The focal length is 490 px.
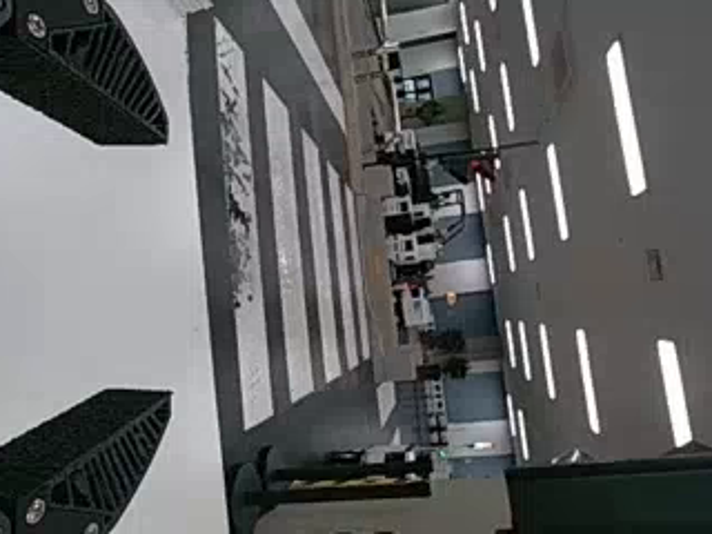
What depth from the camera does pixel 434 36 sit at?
553.95 inches

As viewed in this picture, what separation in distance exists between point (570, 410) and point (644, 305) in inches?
138.38

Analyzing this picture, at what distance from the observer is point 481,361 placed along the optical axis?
47.900ft

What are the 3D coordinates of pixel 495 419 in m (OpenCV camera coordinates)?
(4.069, 4.474, 14.252)

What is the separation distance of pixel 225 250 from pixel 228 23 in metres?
1.430

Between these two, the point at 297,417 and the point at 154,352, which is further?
the point at 297,417

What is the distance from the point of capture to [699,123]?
297.2cm

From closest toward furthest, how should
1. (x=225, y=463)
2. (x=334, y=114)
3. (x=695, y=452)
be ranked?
(x=695, y=452) < (x=225, y=463) < (x=334, y=114)

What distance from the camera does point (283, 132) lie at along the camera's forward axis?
3.708 meters

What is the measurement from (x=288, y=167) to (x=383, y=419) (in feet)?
14.615

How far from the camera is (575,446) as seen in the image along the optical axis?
6.824m

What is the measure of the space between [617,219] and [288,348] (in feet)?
10.735

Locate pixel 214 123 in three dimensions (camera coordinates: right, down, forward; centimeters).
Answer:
(-74.0, -75.2, 250.2)

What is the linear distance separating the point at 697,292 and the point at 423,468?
2.201 meters

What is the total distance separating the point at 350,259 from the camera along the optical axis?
229.82 inches

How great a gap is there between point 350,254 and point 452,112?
10057 millimetres

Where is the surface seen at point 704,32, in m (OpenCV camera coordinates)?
(2.026, -1.369, 2.827)

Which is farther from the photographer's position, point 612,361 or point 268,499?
point 612,361

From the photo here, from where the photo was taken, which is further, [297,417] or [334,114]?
[334,114]

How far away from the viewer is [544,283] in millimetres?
7869

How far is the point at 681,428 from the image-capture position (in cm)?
362.8

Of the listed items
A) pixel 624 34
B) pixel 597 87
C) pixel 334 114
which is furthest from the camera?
pixel 334 114

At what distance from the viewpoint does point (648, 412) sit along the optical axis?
427.2 centimetres
